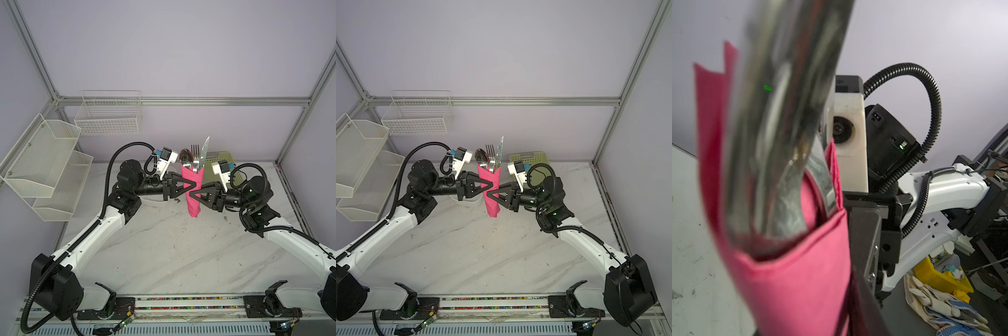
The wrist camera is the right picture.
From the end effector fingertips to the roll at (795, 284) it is 4.9 cm.
